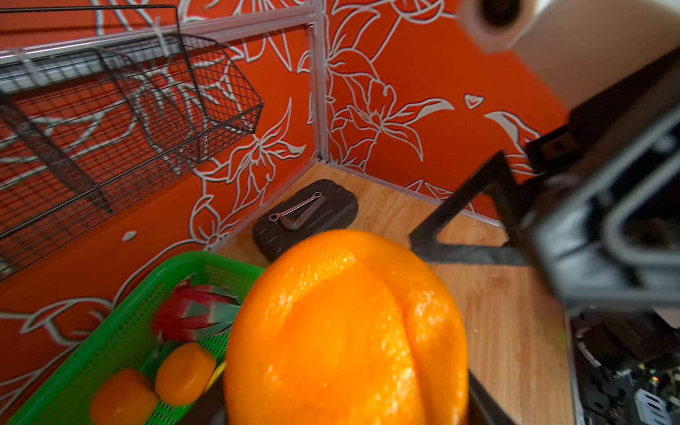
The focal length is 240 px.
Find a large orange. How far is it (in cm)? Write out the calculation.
Position in the image: (348, 349)
Edges: (233, 327), (463, 327)
Span in the image = 463 − 233 = 230 px
Actual span ≈ 6.2 cm
Distance = focal length × actual span / span in the image = 240 × 6.2 / 230 = 6.5 cm
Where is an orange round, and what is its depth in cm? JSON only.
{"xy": [187, 368], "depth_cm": 34.7}
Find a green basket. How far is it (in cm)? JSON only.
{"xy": [119, 346], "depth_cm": 36.1}
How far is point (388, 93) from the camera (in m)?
0.660
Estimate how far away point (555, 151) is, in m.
0.132
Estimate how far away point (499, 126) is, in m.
0.576
